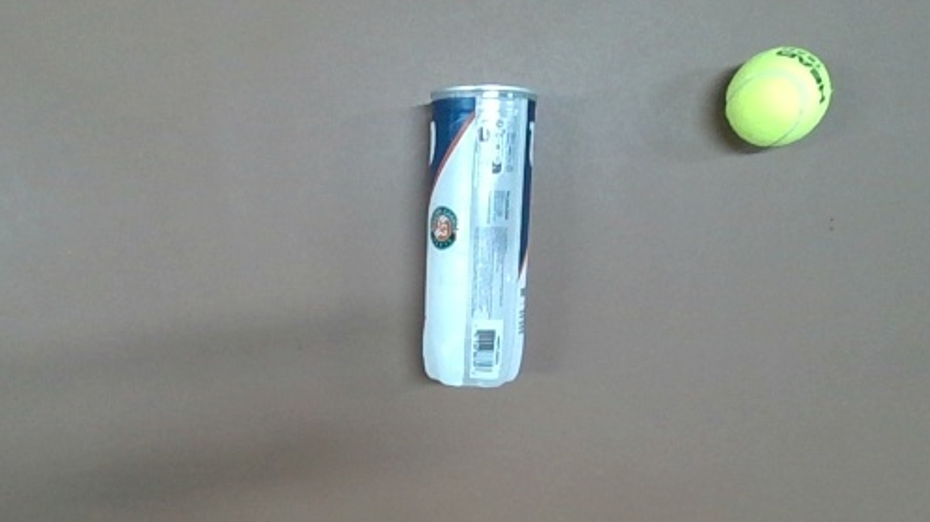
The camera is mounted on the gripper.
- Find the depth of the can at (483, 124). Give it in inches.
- About 19.2 in.
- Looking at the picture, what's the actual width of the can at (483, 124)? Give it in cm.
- About 7.0 cm.
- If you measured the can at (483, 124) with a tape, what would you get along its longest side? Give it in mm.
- About 206 mm.
